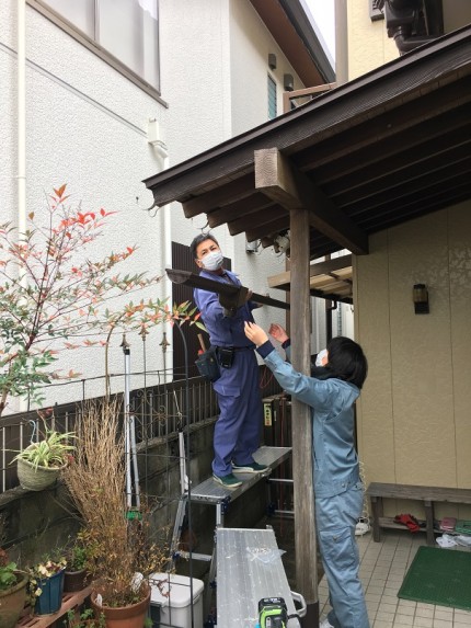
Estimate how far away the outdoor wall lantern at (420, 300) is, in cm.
524.6
